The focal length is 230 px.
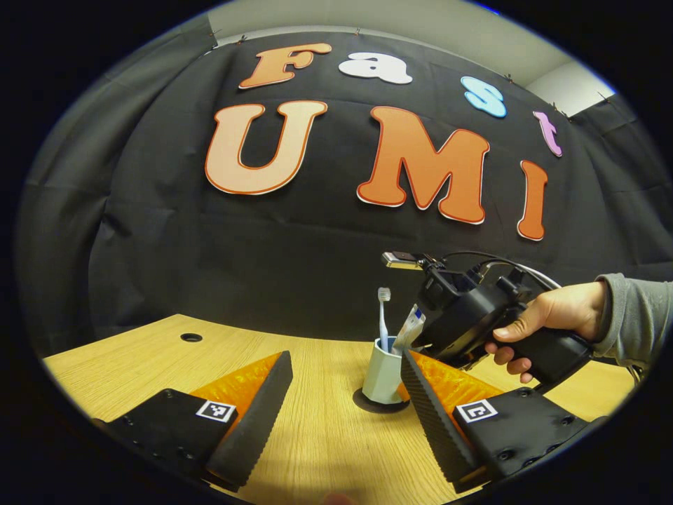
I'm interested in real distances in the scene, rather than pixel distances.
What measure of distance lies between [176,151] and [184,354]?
0.626 m

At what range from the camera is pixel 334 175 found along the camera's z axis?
501 mm

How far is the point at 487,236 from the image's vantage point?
0.551 m

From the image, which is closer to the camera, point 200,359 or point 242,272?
point 200,359

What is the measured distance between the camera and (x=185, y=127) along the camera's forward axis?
18.63 inches

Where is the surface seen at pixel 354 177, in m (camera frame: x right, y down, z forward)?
(0.041, -0.203, 0.503)

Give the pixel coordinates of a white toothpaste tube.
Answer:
[411,323]

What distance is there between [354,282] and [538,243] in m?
0.681

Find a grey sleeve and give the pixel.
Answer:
(641, 316)

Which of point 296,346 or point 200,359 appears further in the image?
point 296,346

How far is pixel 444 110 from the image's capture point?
0.491 metres

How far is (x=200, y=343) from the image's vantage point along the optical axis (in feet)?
1.439

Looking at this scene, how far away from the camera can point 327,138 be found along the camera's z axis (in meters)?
0.491

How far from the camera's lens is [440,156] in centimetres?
50.2

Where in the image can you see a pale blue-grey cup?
[383,374]

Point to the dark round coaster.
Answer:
(366,402)

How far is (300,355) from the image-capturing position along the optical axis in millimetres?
488

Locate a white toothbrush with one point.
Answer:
(383,316)

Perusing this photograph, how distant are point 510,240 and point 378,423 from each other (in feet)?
2.215

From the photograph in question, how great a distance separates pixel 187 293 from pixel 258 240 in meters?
0.289

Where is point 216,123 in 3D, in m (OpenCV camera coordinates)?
(-0.355, -0.428, 0.484)
